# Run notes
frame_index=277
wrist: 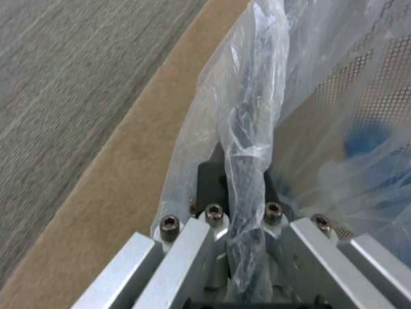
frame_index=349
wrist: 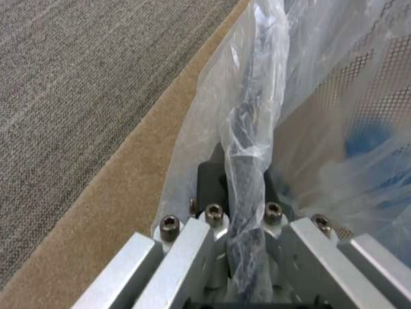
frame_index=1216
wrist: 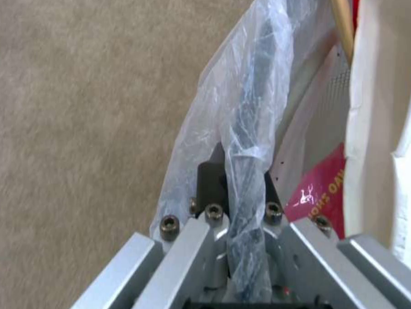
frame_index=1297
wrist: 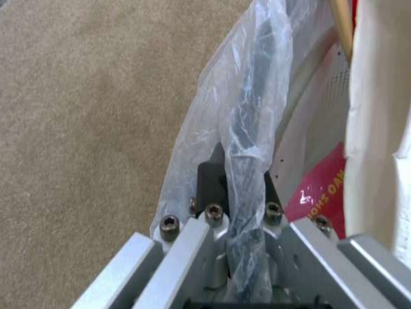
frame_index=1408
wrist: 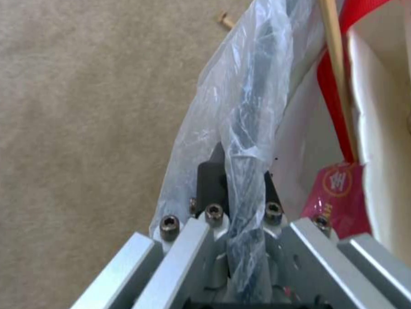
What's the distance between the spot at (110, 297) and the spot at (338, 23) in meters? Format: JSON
{"value_m": 0.142}
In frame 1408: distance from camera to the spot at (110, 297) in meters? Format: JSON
{"value_m": 0.061}
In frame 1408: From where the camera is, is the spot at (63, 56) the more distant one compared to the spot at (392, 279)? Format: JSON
{"value": true}
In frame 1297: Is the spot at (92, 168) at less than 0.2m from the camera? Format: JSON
{"value": false}
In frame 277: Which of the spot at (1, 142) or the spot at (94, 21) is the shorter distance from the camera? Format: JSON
{"value": "spot at (1, 142)"}
